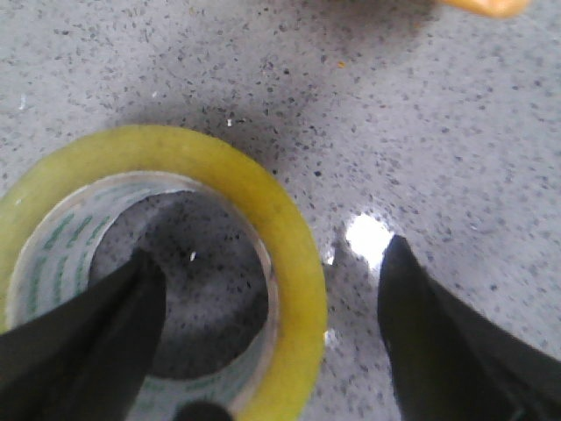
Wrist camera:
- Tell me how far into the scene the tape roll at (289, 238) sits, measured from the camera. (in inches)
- Roughly 5.1 in
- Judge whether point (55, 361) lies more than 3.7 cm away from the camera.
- Yep
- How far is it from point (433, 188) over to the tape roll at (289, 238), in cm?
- Roughly 7.9 cm
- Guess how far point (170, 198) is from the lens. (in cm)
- Roughly 18.0 cm
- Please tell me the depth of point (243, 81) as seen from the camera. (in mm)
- Roughly 183 mm
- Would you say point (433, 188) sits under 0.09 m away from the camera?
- Nope
